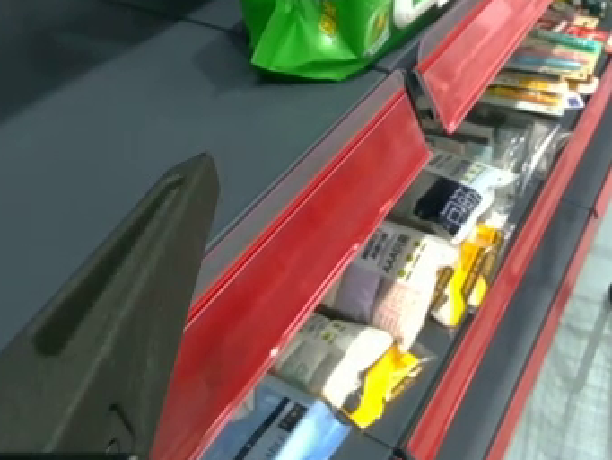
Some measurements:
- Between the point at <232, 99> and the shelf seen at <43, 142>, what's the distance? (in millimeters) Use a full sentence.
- A straight line from the point at <232, 99> to the shelf seen at <43, 142> would be 83 millimetres long.
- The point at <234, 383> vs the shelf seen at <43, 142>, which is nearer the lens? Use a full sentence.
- Comparing the point at <234, 383> and the shelf seen at <43, 142>, the smaller distance from the camera belongs to the point at <234, 383>.
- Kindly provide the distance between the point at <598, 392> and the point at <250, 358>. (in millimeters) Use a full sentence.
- The straight-line distance between the point at <598, 392> and the point at <250, 358> is 1086 millimetres.
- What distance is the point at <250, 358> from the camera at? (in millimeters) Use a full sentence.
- Relative to the camera, the point at <250, 358> sits at a depth of 221 millimetres.
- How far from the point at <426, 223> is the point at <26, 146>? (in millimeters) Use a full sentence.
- The vector from the point at <26, 146> to the point at <426, 223> has a length of 458 millimetres.
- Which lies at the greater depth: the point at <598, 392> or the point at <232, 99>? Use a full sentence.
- Of the two, the point at <598, 392> and the point at <232, 99>, the farther is the point at <598, 392>.
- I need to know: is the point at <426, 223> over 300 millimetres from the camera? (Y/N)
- Y
